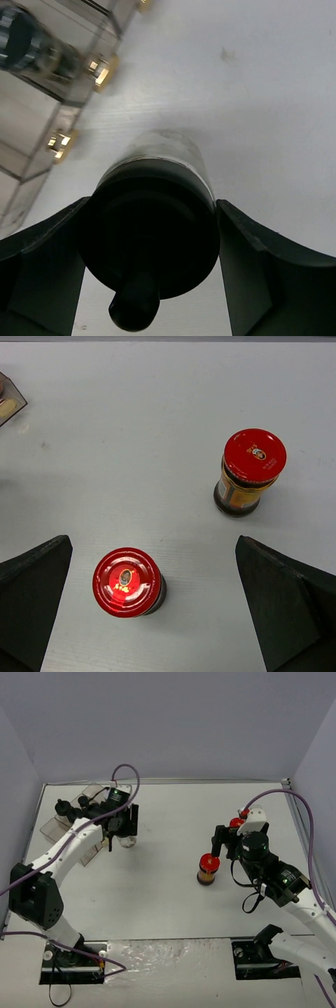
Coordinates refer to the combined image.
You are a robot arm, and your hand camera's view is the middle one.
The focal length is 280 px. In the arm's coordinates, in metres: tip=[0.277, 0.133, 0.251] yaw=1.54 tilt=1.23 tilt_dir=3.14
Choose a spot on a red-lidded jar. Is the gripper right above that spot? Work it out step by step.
Red-lidded jar: at (127, 582)
Spot straight below the gripper: (172, 584)
Error right in the picture ≈ -0.038 m
Error up in the picture ≈ -0.010 m
Picture right, in the arm's axes = (cos(yaw), sin(yaw)) = (cos(1.54), sin(1.54)) = (0.031, 1.000)
Picture up, in the arm's axes = (-sin(yaw), cos(yaw)) = (-1.000, 0.031)
Move = error right · picture right + error up · picture up = -0.038 · (0.031, 1.000) + (-0.010) · (-1.000, 0.031) = (0.009, -0.038) m
Target = tip + move = (0.277, 0.133) + (0.009, -0.038) = (0.286, 0.095) m
Length of the move = √(0.009² + (-0.038)²) = 0.039 m
Lined up (within 0.02 m)? 0.039 ≥ 0.02, so no
